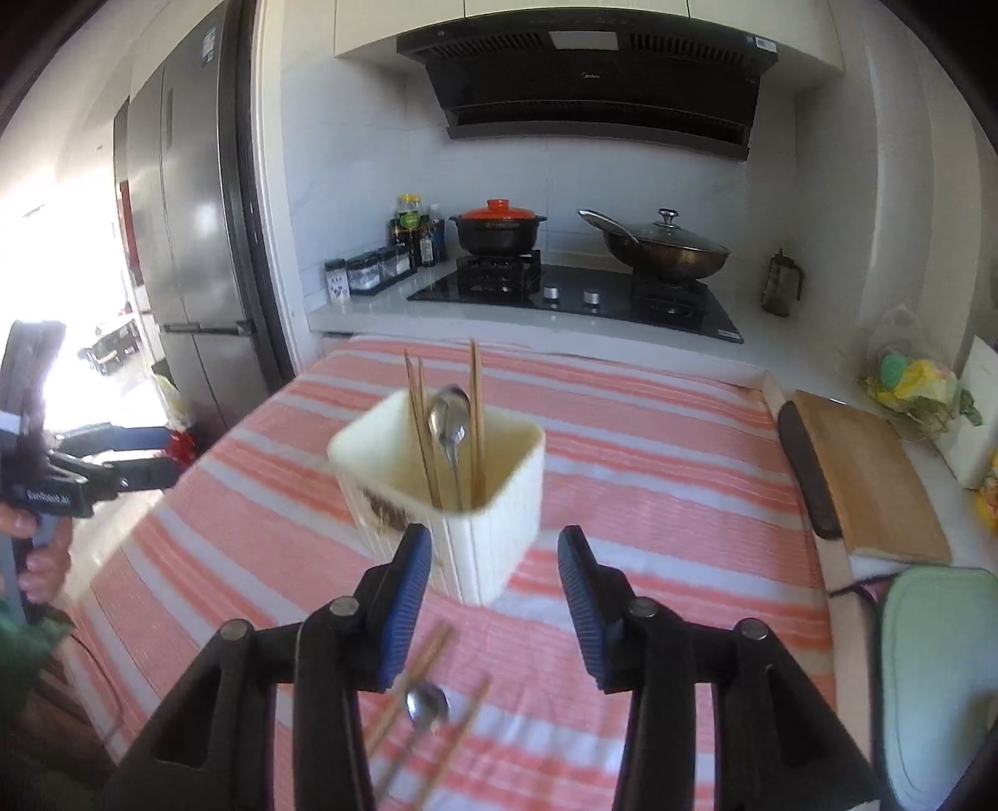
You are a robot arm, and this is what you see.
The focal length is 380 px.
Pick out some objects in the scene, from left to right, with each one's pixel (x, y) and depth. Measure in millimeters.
- spice jar: [335, 272], 827 mm
- spice jar: [363, 271], 881 mm
- white plastic container: [375, 460], 359 mm
- spice jar: [386, 255], 947 mm
- spice jar: [402, 258], 1026 mm
- wooden chopstick: [416, 388], 377 mm
- silver metal spoon: [428, 709], 226 mm
- wooden chopstick: [443, 634], 294 mm
- silver metal spoon: [449, 411], 361 mm
- wooden chopstick: [478, 479], 335 mm
- black pot with red lid: [499, 229], 821 mm
- black gas stove: [524, 281], 886 mm

